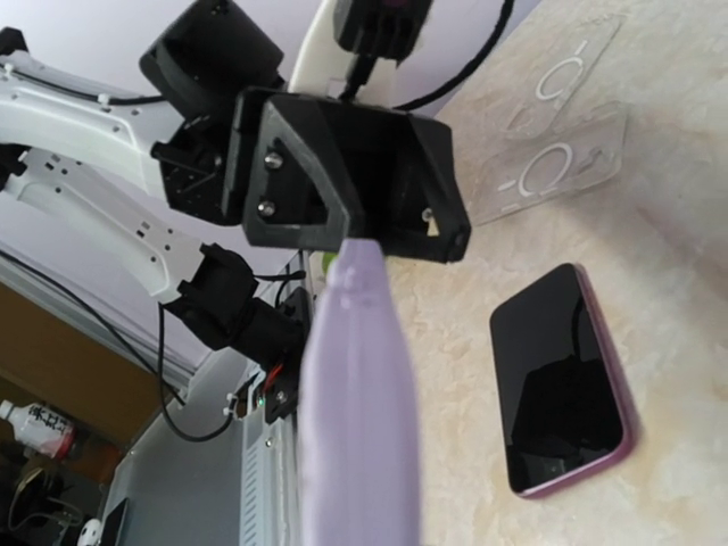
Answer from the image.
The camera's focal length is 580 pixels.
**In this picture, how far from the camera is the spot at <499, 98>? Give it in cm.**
60.0 cm

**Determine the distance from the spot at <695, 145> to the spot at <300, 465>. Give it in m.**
0.394 m

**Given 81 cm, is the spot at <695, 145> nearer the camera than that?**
yes

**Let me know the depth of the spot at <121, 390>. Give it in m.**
1.513 m

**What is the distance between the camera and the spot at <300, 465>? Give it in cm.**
48.8 cm

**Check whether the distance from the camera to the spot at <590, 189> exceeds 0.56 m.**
no

